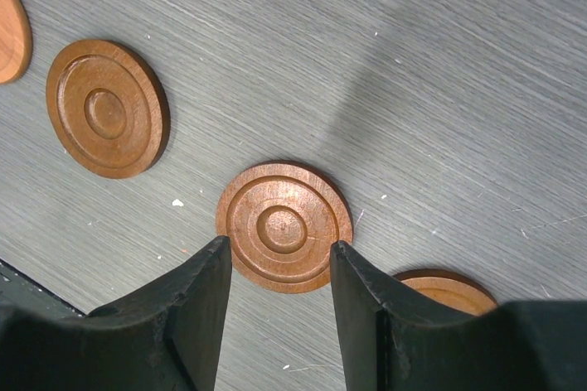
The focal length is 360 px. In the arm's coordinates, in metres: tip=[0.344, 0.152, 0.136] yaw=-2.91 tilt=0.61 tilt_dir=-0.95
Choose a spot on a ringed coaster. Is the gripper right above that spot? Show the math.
Ringed coaster: pixel (282, 214)
Where the gripper would land: (322, 180)
Offset right in the picture ≈ -0.031 m
Offset up in the picture ≈ -0.032 m
Picture right, in the arm's axes = (cos(yaw), sin(yaw)) = (cos(-2.91), sin(-2.91)) = (-0.973, -0.230)
Picture up, in the arm's axes = (-sin(yaw), cos(yaw)) = (0.230, -0.973)
Move = offset right * picture right + offset up * picture up = -0.031 * (-0.973, -0.230) + (-0.032) * (0.230, -0.973) = (0.023, 0.038) m
Target = tip + move = (0.344, 0.152) + (0.023, 0.038) = (0.367, 0.190) m
Distance to move = sqrt(0.023^2 + 0.038^2) = 0.044 m
Lined up (within 0.02 m)? 0.044 >= 0.02, so no
